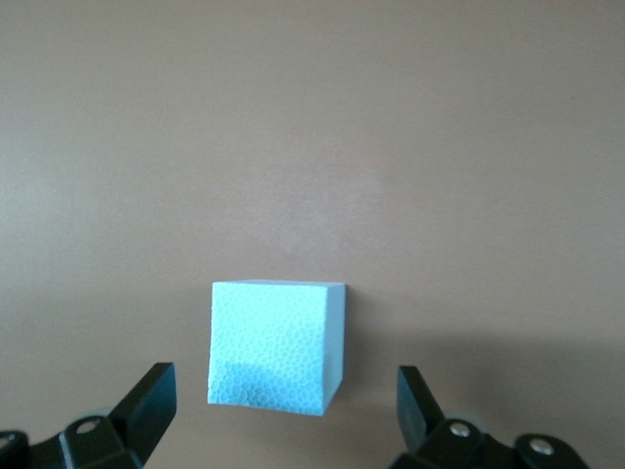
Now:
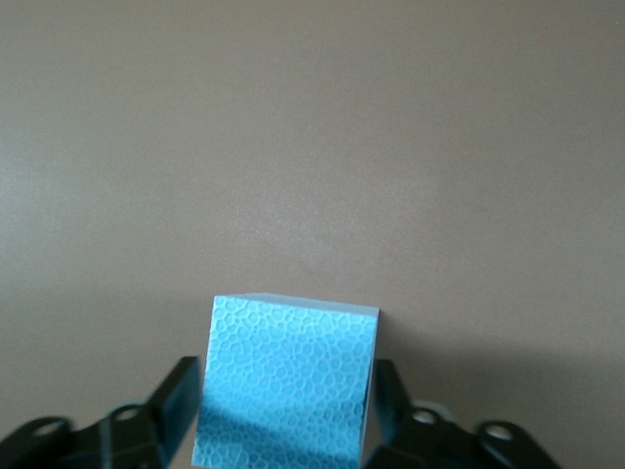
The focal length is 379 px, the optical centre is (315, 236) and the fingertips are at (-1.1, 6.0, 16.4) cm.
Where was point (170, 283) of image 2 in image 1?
[179, 273]
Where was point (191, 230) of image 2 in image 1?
[193, 229]
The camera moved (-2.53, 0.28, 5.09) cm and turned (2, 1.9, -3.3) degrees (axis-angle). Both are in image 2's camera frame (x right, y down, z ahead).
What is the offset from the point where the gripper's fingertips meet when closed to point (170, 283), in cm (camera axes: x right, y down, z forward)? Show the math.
Same point in image 1: (179, 273)
Lens distortion: small
With the camera's turn undone = (179, 273) rotated by (-2, -1.9, 3.3) degrees = (162, 279)
Shift in x = 162 − 170 = -8 px, too small to triangulate
Depth ≈ 21.1 cm
Right of the camera = (x − centre x) × depth / focal length = (170 − 315) × 21.1 / 379 = -8.1 cm
Down from the camera = (y − centre y) × depth / focal length = (283 − 236) × 21.1 / 379 = 2.6 cm
From the fingertips = (right, down, depth) − fingertips = (-8.1, 2.6, 21.1) − (-1.1, 6.0, 16.4) = (-7.0, -3.4, 4.7) cm
Between the fingers? no
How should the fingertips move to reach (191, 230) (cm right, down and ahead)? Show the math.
Same point in image 1: (193, 229)
Lens distortion: small
With the camera's turn undone = (193, 229) rotated by (-2, -1.9, 3.3) degrees = (179, 235)
Shift in x = 179 − 191 = -12 px
Pixels from centre = 179 − 315 = -136 px
Depth = (focal length × move right − pixels from centre × move ahead) / shift = (379 × (-2.53) − (-136) × 5.09) / (-12) = (-958.87 − (-692.24)) / (-12) = -266.63 / (-12) = 22.2 cm
Right of the camera = (x − centre x) × depth / focal length = (191 − 315) × 22.2 / 379 = -7.3 cm
Down from the camera = (y − centre y) × depth / focal length = (230 − 236) × 22.2 / 379 = -0.4 cm
From the fingertips = (right, down, depth) − fingertips = (-7.3, -0.4, 22.2) − (-1.1, 6.0, 16.4) = (-6.2, -6.4, 5.8) cm
Between the fingers? no
